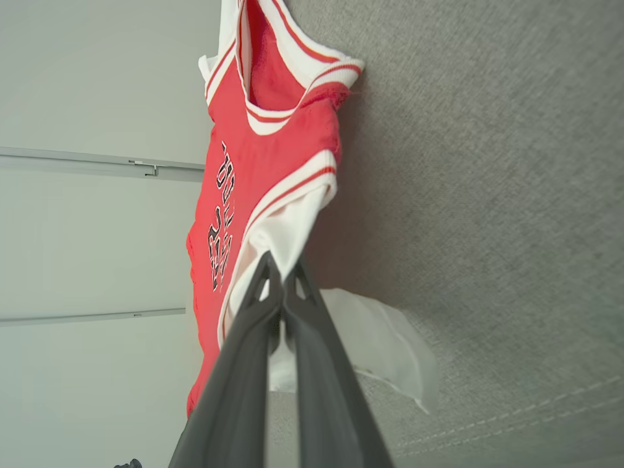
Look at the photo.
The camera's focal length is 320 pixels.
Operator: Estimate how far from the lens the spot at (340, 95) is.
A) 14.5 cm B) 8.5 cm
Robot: A)
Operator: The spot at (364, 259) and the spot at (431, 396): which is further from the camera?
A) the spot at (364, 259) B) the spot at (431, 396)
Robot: A)
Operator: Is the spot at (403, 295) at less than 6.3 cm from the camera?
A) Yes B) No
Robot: B)
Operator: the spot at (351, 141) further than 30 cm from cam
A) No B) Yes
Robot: A)
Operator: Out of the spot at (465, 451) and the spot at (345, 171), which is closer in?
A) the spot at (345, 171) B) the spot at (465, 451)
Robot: B)
